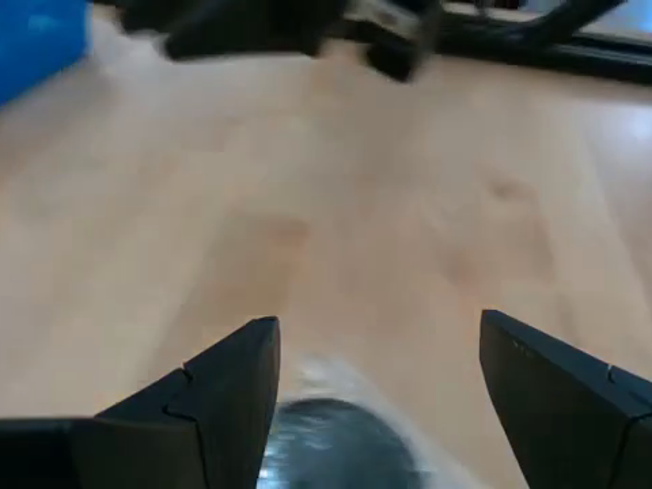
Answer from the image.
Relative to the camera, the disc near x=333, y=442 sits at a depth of 167 millimetres.
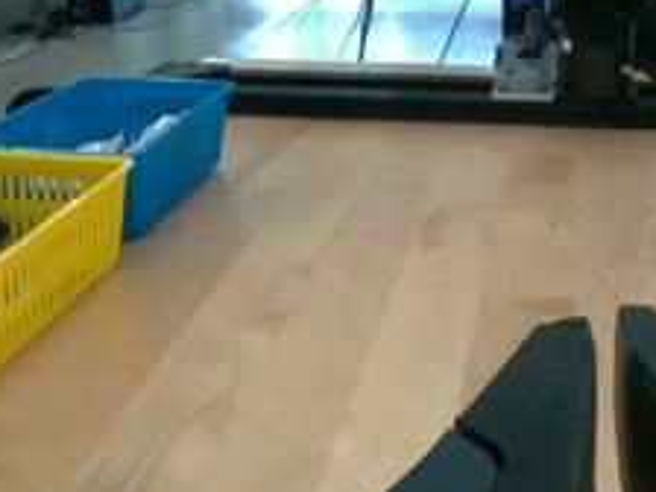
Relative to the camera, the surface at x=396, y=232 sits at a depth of 564 millimetres.
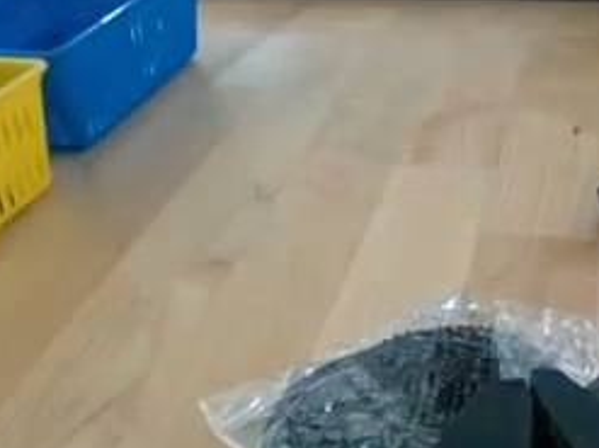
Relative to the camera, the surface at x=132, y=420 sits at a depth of 259 millimetres.
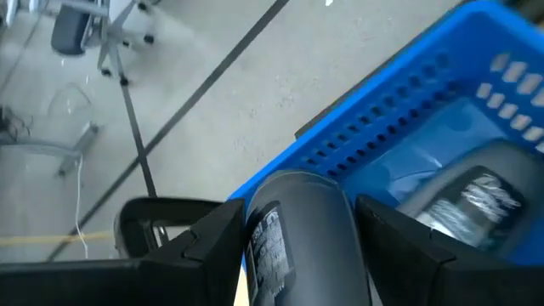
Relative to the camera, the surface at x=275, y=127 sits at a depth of 1230 millimetres.
